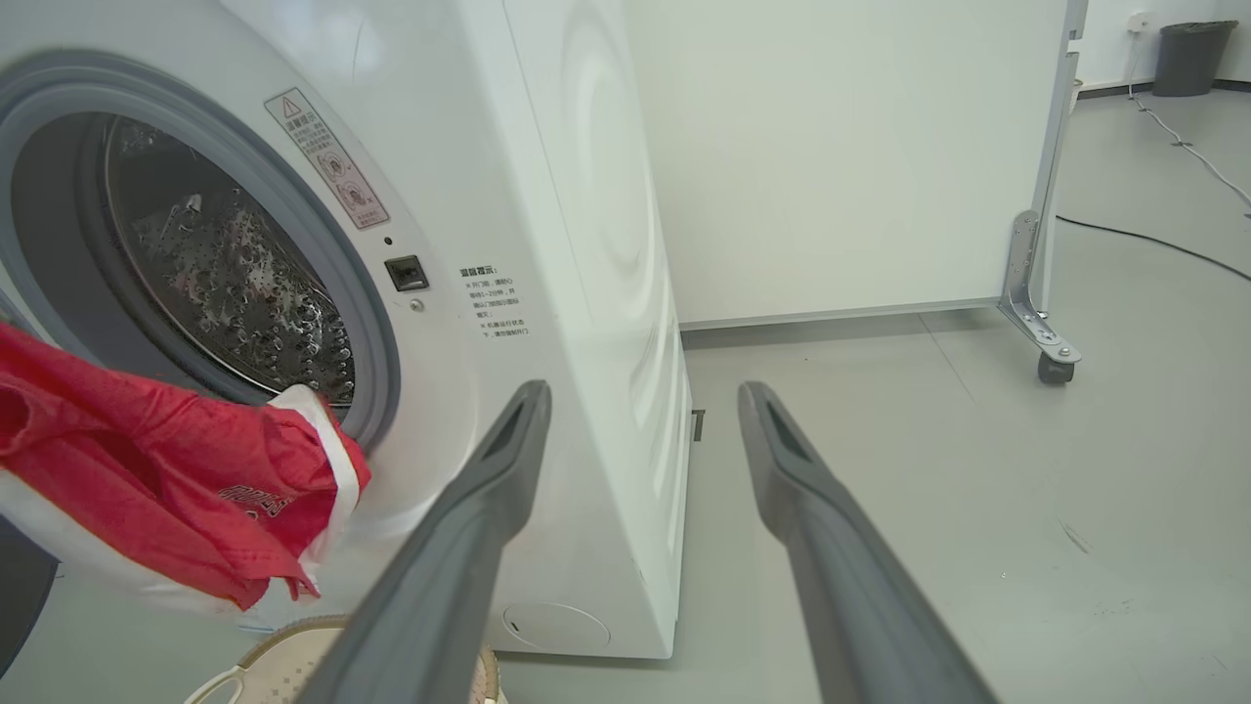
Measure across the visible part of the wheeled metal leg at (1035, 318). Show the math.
Physical size ≈ 25.7 cm
Opposite edges: (1011, 236), (1055, 384)
Size in the image = √((1055 - 1011)² + (384 - 236)²) = 154 px
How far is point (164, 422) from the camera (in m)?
0.265
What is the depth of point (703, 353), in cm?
106.0
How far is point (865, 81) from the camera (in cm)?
69.4
